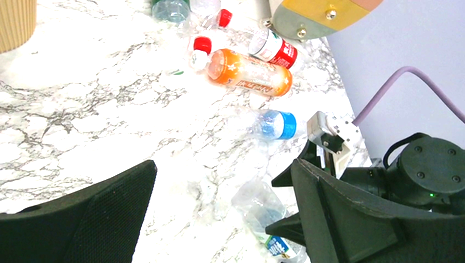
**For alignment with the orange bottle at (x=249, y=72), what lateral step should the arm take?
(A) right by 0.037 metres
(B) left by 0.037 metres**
(A)

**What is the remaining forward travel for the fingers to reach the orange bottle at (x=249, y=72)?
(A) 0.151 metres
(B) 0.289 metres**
(B)

